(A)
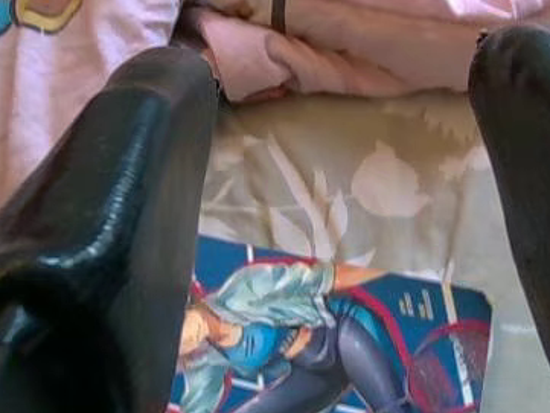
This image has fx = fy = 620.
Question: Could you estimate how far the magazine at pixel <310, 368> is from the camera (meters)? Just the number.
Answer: 0.340

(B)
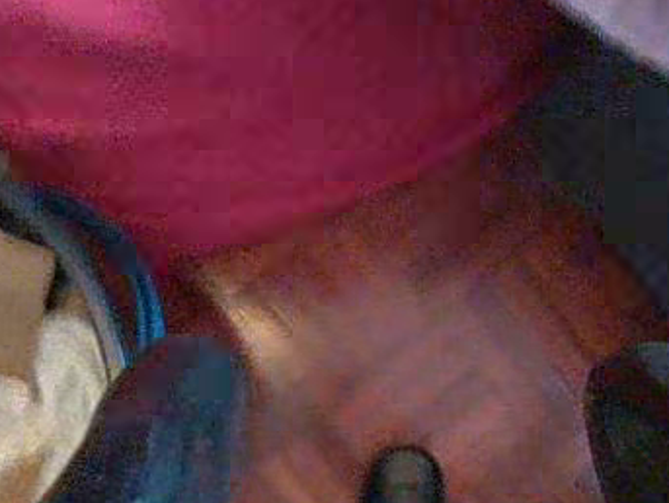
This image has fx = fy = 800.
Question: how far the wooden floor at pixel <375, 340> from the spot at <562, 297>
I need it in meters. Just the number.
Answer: 0.166

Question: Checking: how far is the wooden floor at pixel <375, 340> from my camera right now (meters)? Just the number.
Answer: 0.651

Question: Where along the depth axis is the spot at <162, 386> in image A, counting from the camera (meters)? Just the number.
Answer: 0.081

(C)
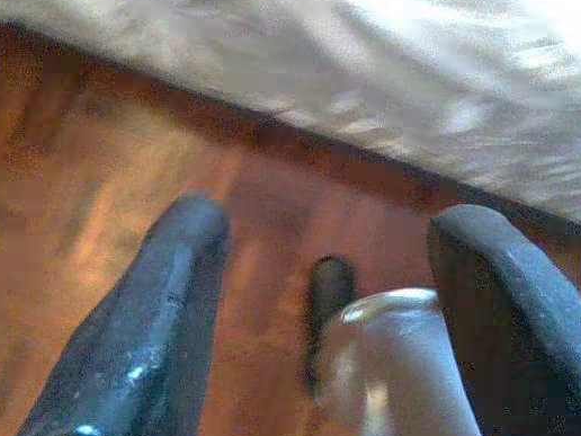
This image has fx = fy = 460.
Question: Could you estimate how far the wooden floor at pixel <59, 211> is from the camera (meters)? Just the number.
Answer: 0.692

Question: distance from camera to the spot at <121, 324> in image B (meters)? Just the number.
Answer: 0.440

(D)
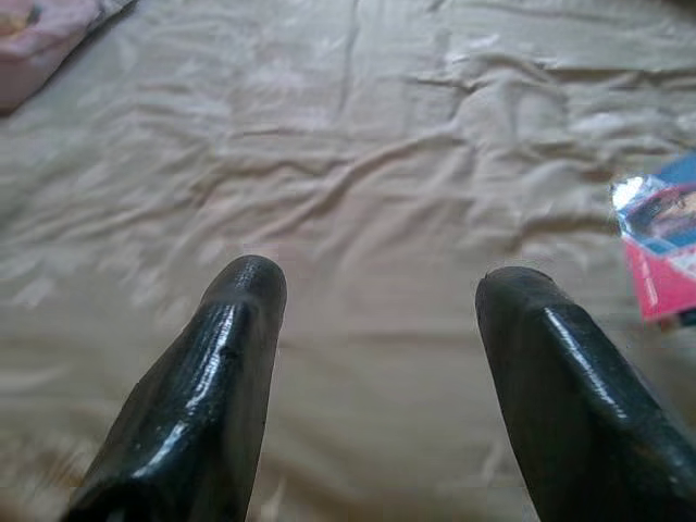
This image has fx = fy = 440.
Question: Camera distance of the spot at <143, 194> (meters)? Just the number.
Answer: 0.416

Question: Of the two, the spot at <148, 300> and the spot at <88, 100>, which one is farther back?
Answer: spot at <88, 100>

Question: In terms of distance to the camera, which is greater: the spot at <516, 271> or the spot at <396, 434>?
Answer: spot at <396, 434>

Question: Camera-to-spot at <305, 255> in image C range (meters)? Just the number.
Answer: 0.679

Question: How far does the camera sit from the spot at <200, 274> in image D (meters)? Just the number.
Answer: 0.362

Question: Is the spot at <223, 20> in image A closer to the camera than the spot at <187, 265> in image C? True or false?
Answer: False.

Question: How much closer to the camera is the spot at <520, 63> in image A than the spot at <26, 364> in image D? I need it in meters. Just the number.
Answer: 0.228

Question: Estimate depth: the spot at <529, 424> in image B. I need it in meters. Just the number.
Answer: 0.647

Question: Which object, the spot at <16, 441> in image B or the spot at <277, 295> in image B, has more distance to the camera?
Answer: spot at <277, 295> in image B

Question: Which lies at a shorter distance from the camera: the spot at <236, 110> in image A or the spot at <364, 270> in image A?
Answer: spot at <364, 270> in image A

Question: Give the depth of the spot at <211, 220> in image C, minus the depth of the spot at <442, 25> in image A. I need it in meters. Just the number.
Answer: -0.265

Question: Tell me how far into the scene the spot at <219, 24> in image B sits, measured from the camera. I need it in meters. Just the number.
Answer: 0.363

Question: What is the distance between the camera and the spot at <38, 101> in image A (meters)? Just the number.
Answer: 0.377

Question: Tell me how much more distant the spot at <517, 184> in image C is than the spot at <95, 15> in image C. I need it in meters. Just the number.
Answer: 0.055

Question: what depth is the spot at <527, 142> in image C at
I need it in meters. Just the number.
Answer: 0.323

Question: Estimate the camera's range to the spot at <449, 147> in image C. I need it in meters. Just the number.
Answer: 0.362

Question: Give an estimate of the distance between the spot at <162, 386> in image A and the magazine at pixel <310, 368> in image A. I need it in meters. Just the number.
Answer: 0.269

